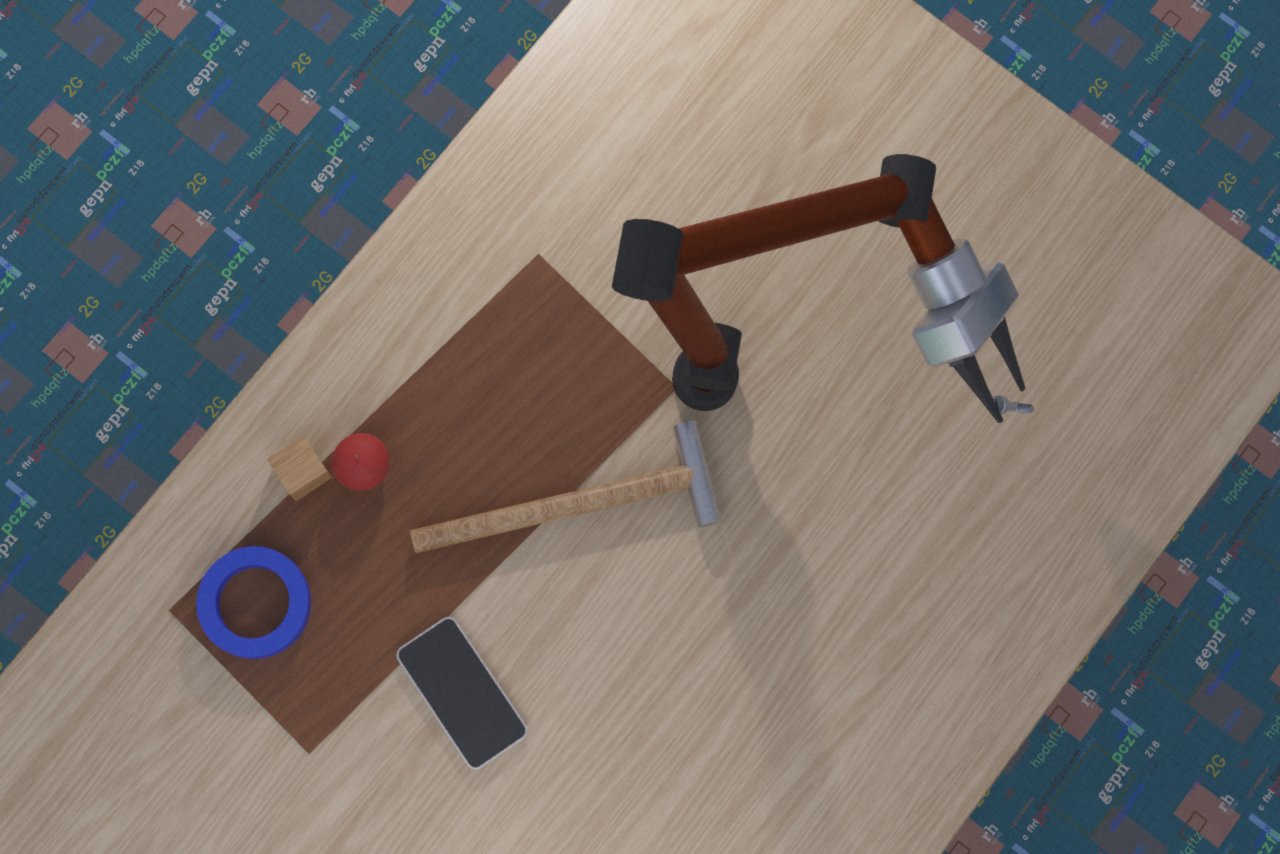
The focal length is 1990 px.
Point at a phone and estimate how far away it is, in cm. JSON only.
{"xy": [462, 693], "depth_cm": 204.7}
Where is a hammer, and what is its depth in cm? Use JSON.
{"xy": [591, 499], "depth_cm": 207.2}
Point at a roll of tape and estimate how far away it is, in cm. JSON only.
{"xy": [217, 585], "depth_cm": 204.5}
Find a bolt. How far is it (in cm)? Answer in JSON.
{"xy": [1011, 406], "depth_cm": 198.0}
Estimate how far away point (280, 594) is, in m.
2.069
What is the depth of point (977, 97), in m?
2.198
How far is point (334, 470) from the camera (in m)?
2.057
